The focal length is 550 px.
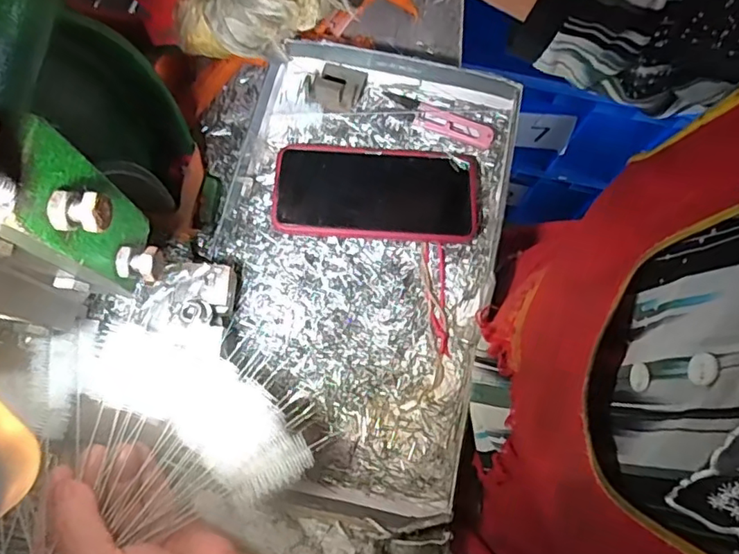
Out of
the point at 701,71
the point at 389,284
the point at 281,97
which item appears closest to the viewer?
the point at 701,71

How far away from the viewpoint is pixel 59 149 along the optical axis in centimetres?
19.1

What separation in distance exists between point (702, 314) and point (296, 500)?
0.272 metres

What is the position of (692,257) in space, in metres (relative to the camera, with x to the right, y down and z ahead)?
(0.136, -0.008, 0.231)

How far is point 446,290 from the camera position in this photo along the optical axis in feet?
1.437

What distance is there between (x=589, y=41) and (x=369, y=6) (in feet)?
0.794

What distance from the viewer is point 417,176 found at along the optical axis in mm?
523

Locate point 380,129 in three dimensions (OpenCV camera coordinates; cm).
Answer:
(0.9, -12.8, 47.2)

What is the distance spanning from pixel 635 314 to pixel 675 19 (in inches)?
6.99

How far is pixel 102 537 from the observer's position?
267 millimetres

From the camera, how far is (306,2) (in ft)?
0.912

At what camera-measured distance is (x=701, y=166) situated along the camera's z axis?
0.249m

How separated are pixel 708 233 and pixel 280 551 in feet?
1.099

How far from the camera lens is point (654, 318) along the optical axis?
0.247 metres

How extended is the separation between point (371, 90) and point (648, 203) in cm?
28.1

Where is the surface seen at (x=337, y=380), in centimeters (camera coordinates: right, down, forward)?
(-2.4, 7.8, 41.2)

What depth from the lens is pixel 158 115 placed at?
0.381 metres

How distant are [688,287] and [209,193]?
1.144 ft

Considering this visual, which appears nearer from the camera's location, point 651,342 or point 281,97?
point 651,342

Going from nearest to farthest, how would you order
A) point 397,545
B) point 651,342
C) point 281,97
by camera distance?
point 651,342, point 397,545, point 281,97

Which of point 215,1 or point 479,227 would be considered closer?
point 215,1

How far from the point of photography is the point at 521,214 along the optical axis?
1.100 meters

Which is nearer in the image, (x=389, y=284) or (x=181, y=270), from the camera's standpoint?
(x=181, y=270)
